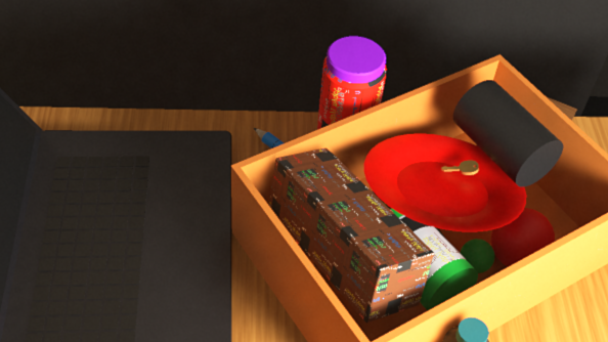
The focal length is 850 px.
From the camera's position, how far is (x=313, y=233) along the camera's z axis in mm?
883

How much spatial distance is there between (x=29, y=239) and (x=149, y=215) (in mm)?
136

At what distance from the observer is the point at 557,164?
40.25 inches

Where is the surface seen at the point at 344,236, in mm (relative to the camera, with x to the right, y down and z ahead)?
(40, 64, 832)

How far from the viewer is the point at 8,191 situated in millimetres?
968

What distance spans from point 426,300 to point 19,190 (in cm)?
48.5

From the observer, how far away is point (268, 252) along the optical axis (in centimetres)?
90.8

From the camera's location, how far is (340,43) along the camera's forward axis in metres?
1.00

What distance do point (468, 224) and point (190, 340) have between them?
31.6cm

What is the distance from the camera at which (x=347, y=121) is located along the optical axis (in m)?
0.96

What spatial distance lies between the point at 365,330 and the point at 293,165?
0.645 feet

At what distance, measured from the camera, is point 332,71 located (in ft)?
3.22

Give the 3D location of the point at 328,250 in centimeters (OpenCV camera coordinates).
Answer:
(2.5, 8.1, 86.4)

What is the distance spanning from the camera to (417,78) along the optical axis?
1.56 meters

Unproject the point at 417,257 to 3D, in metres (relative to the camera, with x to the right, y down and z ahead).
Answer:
(0.109, 0.084, 0.812)

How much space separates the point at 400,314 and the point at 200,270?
0.23 m

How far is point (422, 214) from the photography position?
88.8 centimetres
